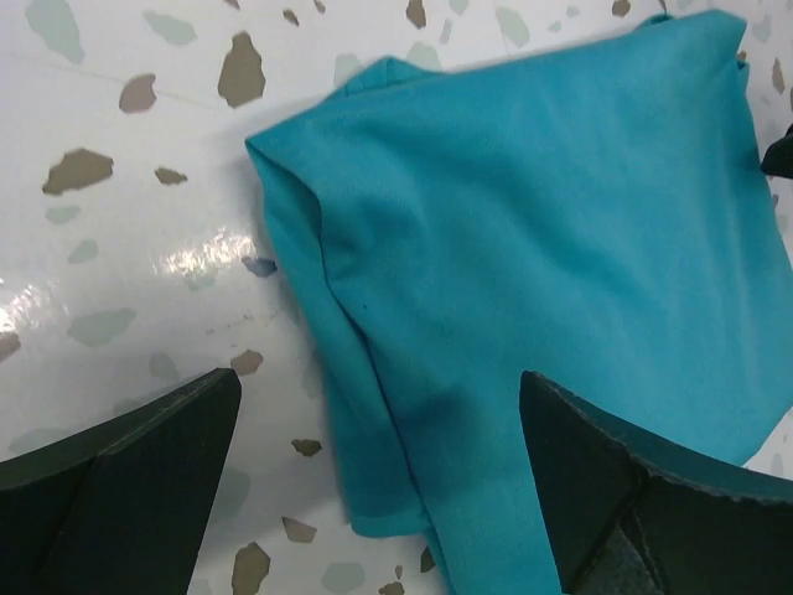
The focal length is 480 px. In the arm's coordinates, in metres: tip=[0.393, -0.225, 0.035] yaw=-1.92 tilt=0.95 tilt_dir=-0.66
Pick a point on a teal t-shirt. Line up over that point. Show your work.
Teal t-shirt: at (558, 213)
Going straight down, the gripper lands at: (365, 377)
Offset right in the image ≈ 0.069 m
Offset up in the image ≈ 0.059 m
Image right, in the arm's axes = (cos(yaw), sin(yaw)) = (cos(-1.92), sin(-1.92)) = (-0.342, -0.940)
Image up, in the arm's axes = (-sin(yaw), cos(yaw)) = (0.940, -0.342)
Move = offset right · image right + offset up · image up = 0.069 · (-0.342, -0.940) + 0.059 · (0.940, -0.342) = (0.032, -0.085) m
Goal = tip + move = (0.393, -0.225) + (0.032, -0.085) = (0.425, -0.310) m
Length of the move = √(0.032² + (-0.085)²) = 0.091 m
Lined up before moving (within 0.02 m)? 0.091 ≥ 0.02, so no
